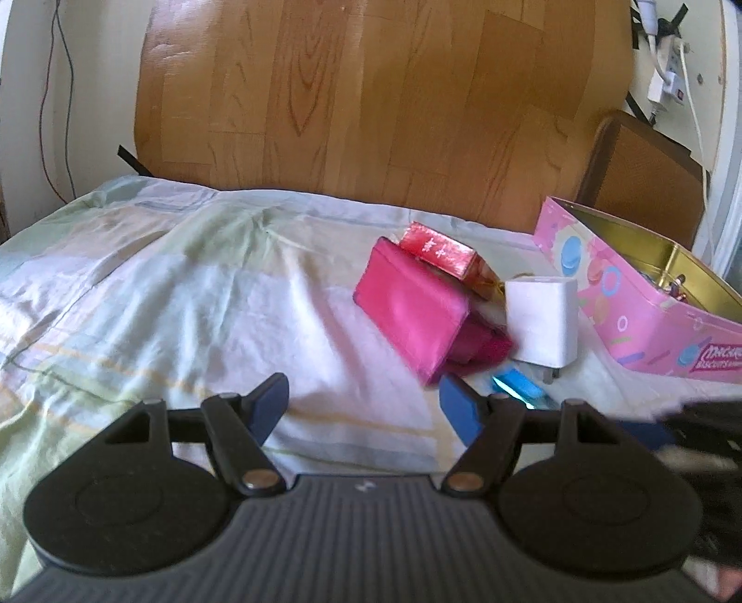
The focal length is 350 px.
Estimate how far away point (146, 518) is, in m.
0.04
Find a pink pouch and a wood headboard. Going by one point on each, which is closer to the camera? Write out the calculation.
Pink pouch: at (421, 311), depth ≈ 19.6 cm
Wood headboard: at (470, 109), depth ≈ 40.8 cm
Comparison: 19.6 < 40.8
Closer: pink pouch
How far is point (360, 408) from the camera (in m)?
0.17
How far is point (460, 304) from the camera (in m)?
0.17
